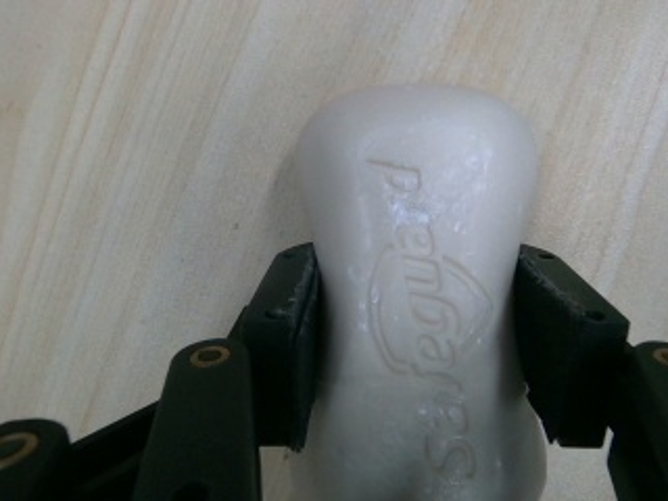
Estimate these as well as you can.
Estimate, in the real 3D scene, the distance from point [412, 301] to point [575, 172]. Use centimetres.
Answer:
6.9
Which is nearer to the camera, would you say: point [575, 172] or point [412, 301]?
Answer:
point [412, 301]
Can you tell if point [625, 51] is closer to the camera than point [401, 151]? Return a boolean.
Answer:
false
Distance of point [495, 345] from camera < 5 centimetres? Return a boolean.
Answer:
false
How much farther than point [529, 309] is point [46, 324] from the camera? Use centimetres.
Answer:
4.8
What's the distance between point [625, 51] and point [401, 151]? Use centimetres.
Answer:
8.2
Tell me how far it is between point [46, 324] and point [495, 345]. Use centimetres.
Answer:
11.4
